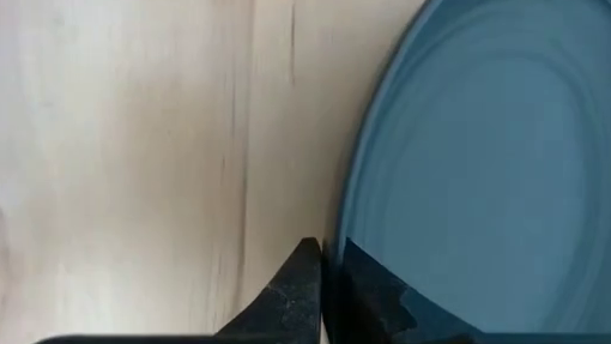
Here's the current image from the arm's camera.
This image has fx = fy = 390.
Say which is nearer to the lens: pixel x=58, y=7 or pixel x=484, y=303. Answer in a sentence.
Looking at pixel x=58, y=7 and pixel x=484, y=303, the camera sits closer to pixel x=58, y=7.
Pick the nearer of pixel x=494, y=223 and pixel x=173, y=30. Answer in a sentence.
In the depth comparison of pixel x=494, y=223 and pixel x=173, y=30, the closer one is pixel x=173, y=30.
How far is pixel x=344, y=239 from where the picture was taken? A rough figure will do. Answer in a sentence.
The camera sees pixel x=344, y=239 at a depth of 10 cm.
